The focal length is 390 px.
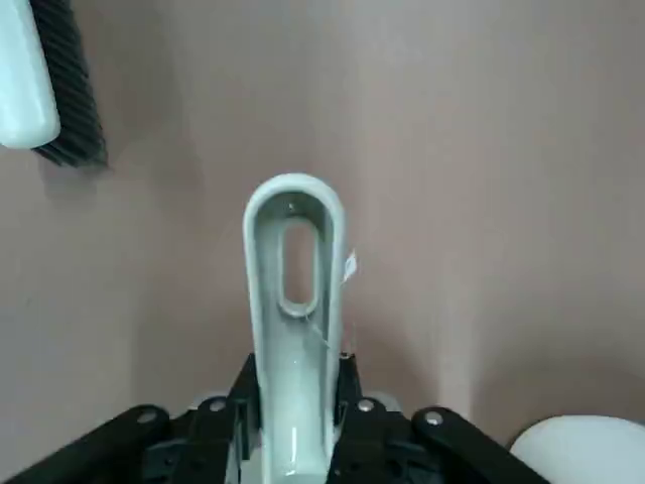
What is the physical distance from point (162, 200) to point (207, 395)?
0.152 m

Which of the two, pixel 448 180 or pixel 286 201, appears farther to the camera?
pixel 448 180

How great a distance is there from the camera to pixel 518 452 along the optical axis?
28.7 centimetres

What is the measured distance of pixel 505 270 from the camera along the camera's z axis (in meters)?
0.285

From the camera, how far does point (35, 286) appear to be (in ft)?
0.965

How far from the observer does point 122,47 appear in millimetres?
274

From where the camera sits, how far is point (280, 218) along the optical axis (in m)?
0.128

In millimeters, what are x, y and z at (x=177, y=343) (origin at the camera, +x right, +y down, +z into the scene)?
(-111, 73, 296)

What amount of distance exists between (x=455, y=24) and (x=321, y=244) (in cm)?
22.4

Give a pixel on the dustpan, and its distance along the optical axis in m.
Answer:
[294,383], 0.143 m

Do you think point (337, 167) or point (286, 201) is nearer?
point (286, 201)

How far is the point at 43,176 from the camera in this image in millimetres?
286

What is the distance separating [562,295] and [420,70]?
0.193m

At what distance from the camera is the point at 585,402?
0.965 ft

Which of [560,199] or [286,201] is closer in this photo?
[286,201]

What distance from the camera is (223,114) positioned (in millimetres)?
278

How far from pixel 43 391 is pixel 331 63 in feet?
1.087

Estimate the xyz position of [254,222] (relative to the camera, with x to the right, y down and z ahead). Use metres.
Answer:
(-0.022, -0.008, 0.122)
